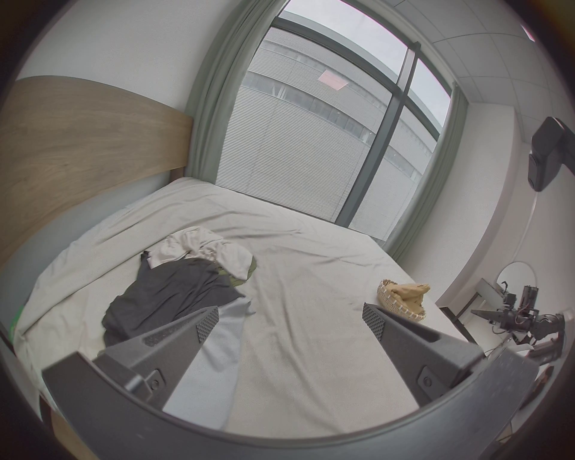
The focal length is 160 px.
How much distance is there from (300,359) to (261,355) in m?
0.10

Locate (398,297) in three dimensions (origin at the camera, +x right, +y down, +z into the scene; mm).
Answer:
(450, 274, 517)

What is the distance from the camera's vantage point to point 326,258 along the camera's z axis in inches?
31.58

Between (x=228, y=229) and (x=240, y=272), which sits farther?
(x=228, y=229)

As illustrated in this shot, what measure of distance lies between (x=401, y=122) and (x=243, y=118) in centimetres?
159.3

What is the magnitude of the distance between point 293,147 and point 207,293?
1.32 meters

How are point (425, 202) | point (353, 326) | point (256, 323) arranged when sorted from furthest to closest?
1. point (425, 202)
2. point (353, 326)
3. point (256, 323)

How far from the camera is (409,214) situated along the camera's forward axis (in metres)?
1.55

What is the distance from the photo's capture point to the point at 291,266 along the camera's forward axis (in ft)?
2.09

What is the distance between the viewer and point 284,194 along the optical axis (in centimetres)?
144.8

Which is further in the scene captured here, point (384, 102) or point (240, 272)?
point (384, 102)

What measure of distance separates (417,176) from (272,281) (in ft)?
6.87

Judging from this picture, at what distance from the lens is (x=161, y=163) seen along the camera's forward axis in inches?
28.21

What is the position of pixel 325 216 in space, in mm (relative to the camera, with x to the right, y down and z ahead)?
(406, -152, 1646)

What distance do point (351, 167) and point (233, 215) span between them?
127.3 centimetres

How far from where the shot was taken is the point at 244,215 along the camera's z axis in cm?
87.6

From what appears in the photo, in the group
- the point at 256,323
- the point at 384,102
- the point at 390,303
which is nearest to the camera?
the point at 256,323

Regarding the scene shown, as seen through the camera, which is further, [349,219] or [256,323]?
[349,219]

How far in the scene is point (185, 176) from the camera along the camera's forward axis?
1.10 metres

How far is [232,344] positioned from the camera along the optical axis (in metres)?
0.28

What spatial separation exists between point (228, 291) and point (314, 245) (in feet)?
1.97

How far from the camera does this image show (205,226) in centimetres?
62.6

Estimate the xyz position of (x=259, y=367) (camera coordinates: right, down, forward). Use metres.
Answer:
(-0.062, 0.297, 0.265)
